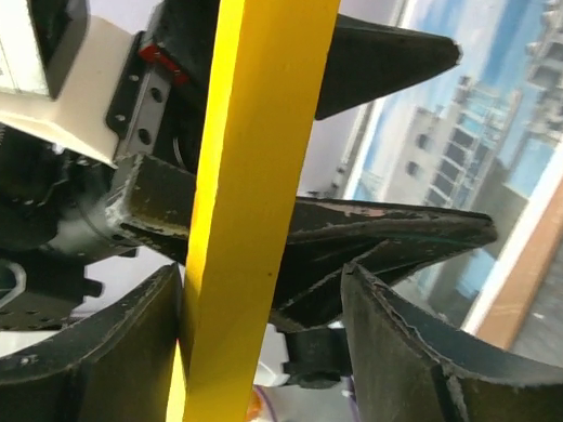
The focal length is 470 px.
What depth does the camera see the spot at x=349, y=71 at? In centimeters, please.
~21.9 cm.
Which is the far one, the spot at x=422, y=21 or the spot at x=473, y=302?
The spot at x=422, y=21.
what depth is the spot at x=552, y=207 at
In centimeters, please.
~39.4 cm.
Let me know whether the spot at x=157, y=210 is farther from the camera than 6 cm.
Yes.
